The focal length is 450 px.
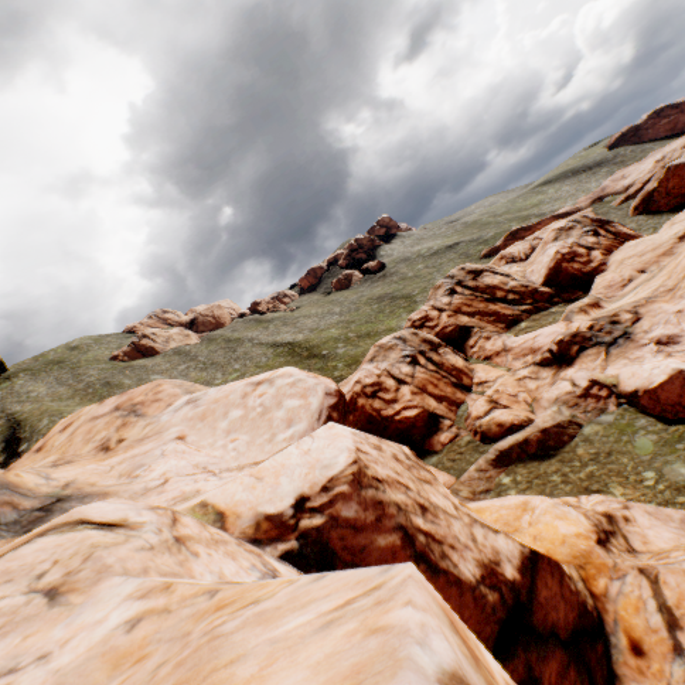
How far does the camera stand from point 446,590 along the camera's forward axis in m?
11.3

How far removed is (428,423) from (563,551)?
20.7 m

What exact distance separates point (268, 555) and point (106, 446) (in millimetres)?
14397

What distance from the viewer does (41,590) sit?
628cm

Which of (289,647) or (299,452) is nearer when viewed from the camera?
(289,647)

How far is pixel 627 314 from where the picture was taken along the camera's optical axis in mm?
38024

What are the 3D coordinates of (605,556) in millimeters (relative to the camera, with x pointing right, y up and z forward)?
(9147, -7452, 17559)

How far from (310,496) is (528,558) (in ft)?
22.2

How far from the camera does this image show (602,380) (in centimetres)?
3385

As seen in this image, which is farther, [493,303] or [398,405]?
[493,303]

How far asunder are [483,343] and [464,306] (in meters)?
6.22

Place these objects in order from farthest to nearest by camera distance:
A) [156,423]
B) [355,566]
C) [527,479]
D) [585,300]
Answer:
[585,300] → [527,479] → [156,423] → [355,566]

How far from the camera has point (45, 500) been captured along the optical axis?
1446 cm

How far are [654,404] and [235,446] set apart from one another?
26452mm

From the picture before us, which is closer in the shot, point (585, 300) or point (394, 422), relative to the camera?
point (394, 422)

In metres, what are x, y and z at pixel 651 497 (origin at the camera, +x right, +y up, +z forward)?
(15.73, -7.81, 25.50)

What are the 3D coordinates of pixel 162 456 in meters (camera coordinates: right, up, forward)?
(-6.92, -4.30, 17.20)

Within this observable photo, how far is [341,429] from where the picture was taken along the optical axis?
1428 centimetres

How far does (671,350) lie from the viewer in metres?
32.5

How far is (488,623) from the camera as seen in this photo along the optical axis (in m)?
11.4

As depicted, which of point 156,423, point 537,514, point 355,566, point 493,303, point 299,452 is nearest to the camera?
point 355,566

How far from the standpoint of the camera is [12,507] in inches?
534

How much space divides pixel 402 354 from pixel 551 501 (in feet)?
79.5
